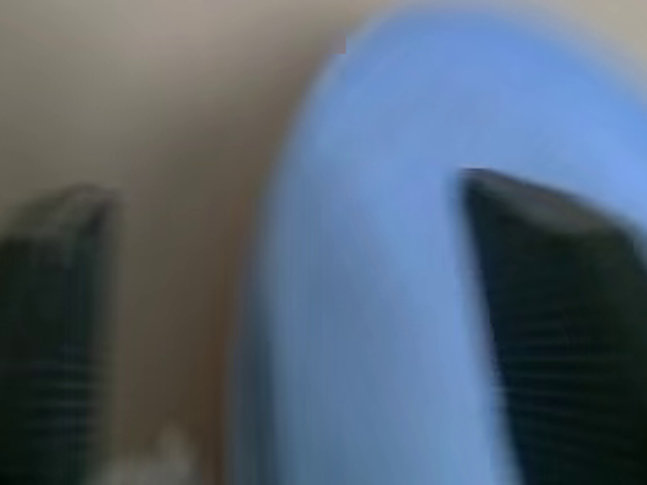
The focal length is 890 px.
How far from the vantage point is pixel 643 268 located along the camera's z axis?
80 mm

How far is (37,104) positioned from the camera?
0.156 m

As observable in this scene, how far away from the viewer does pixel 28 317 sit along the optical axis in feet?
0.229

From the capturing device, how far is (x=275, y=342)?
10.8 cm

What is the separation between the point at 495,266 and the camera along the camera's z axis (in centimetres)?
9.6

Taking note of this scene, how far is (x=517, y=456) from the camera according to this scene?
9.3 cm

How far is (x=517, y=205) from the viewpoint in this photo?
93 millimetres

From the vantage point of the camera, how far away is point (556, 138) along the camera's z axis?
0.229m
